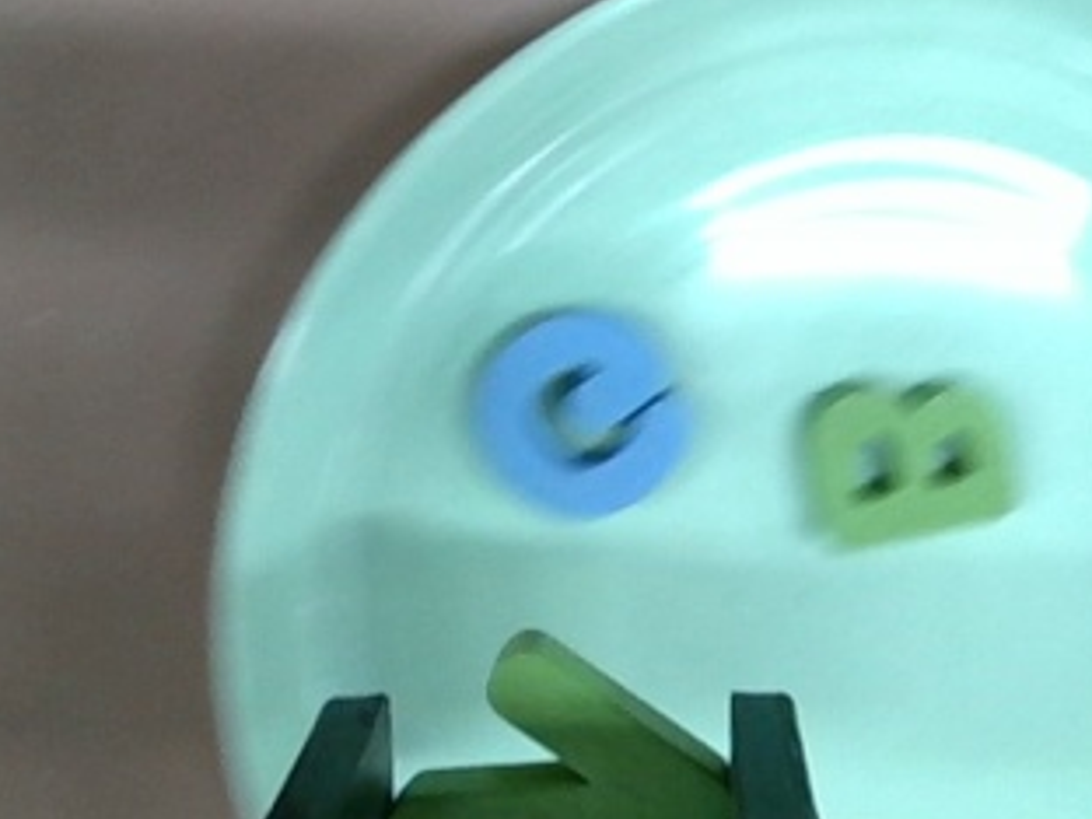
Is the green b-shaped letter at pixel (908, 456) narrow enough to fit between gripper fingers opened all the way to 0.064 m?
yes
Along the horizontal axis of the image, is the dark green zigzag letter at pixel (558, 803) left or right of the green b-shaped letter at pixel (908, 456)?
left
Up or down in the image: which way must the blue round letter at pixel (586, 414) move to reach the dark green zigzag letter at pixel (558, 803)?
down
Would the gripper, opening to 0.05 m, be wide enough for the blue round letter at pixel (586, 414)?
yes
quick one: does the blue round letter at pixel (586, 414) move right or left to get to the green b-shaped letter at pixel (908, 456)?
right
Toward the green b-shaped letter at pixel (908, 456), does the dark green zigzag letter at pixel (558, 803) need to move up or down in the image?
up
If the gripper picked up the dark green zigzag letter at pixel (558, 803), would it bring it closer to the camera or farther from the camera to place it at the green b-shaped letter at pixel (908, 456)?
farther
